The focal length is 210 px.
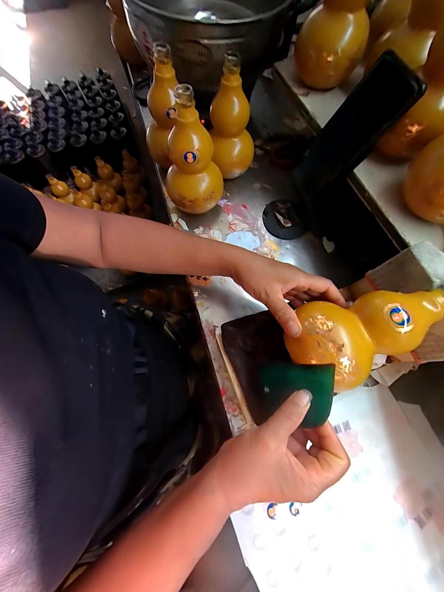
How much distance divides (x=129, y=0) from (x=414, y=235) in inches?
21.16

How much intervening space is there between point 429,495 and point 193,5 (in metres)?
0.906

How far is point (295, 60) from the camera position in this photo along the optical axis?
0.364 metres

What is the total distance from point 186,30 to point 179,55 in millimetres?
40

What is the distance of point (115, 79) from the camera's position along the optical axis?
1.210 metres

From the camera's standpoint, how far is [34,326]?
171mm

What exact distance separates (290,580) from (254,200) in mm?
556

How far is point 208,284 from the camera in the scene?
378mm

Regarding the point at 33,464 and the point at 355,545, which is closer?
the point at 33,464

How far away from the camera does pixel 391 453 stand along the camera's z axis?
0.299 metres

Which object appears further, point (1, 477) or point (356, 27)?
point (356, 27)

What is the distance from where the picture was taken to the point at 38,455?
0.145 meters

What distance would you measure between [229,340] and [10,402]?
0.696ft

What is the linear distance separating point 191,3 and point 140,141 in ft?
2.762

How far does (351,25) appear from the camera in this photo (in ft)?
0.983

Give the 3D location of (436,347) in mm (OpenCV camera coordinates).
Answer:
(239, 57, 239)

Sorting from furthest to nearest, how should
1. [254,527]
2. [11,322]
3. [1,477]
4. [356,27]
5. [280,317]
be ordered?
[356,27]
[254,527]
[280,317]
[11,322]
[1,477]

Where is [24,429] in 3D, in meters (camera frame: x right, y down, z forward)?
(-0.135, 0.091, 0.146)

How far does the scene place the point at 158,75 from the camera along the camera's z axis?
0.323m

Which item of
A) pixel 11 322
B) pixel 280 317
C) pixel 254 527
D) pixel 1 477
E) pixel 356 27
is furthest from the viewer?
pixel 356 27

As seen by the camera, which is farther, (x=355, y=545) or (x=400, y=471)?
(x=400, y=471)

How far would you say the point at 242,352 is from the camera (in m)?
0.291

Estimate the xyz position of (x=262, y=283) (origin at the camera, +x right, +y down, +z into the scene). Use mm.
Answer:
(48, -14, 251)
